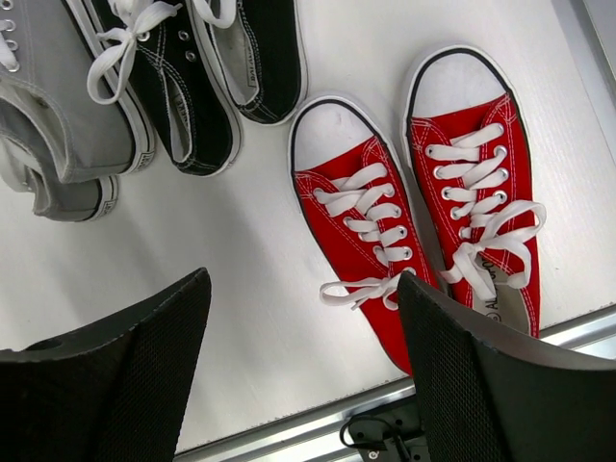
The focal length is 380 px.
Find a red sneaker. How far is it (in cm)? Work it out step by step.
Position in the image: (465, 141)
Opposite edges: (428, 206), (530, 181)
Apparent size = √((530 − 428)² + (206 − 181)²) = 105 px
Real size ≈ 7.3 cm
Depth = focal length × real size / apparent size = 380 × 7.3 / 105 = 26.4 cm
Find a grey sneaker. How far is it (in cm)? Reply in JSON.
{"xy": [94, 140], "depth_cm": 29.3}
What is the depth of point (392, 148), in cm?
29.4
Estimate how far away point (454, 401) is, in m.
0.090
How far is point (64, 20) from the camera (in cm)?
29.3
